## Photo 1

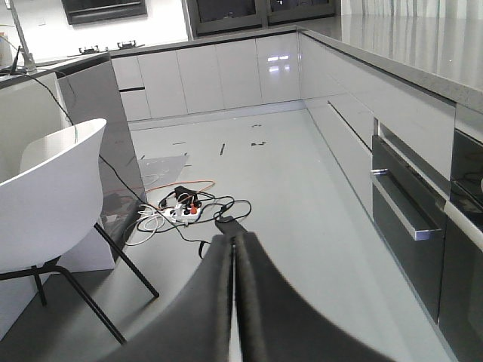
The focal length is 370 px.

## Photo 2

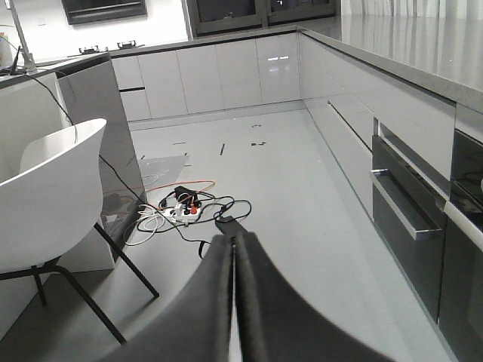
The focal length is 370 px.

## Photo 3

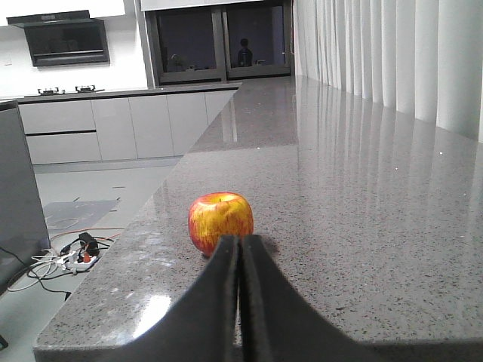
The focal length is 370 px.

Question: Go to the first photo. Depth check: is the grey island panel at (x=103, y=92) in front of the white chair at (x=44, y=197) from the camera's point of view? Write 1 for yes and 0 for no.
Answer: 0

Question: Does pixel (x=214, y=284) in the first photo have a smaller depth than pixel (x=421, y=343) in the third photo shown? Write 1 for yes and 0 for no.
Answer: 1

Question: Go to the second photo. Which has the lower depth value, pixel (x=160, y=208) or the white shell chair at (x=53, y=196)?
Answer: The white shell chair at (x=53, y=196)

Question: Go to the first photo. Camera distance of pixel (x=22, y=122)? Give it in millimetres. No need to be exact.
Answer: 1252 millimeters

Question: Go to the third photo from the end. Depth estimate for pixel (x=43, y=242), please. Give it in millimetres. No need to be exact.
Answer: 991 millimeters

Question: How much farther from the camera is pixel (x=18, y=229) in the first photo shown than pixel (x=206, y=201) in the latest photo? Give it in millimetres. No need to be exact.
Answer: 525 millimeters

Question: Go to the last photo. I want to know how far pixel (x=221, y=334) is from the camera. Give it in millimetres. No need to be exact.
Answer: 67 millimeters

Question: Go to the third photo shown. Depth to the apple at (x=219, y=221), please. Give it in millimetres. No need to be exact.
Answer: 383 millimeters

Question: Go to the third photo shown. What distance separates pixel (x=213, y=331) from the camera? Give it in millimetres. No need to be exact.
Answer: 68 millimeters

